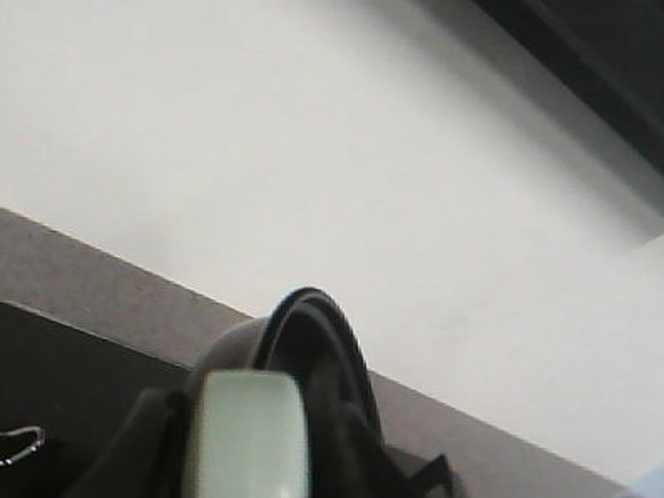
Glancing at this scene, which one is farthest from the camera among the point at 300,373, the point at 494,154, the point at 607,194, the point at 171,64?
the point at 607,194

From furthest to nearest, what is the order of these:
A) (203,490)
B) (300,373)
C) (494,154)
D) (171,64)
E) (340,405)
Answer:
(494,154) > (171,64) > (300,373) > (340,405) > (203,490)

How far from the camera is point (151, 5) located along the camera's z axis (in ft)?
1.635

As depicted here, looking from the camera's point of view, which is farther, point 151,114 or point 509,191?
point 509,191

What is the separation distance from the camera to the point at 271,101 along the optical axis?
568 millimetres

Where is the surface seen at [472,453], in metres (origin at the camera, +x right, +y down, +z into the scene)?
(0.142, 0.208, 0.848)

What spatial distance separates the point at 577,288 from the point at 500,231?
13.1 cm

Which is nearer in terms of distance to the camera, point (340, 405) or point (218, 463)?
point (218, 463)

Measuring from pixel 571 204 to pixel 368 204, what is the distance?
184 mm

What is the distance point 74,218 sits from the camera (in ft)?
1.929

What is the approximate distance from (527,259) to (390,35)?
0.282 meters

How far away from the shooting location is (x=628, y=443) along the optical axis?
1.030 metres

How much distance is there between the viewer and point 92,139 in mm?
548

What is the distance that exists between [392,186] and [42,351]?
300mm

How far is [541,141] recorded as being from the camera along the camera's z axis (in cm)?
66.4

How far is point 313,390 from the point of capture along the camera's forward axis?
25.1 centimetres

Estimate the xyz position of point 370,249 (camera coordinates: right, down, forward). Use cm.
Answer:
(3.2, 0.1, 69.4)

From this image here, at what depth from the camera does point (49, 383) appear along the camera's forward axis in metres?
0.471

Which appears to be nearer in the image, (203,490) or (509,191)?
(203,490)

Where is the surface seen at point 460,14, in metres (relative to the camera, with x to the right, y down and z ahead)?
(0.085, -0.157, 0.566)

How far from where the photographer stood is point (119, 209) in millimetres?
594

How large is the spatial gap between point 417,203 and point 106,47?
281 millimetres

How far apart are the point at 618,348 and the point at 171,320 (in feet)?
1.637
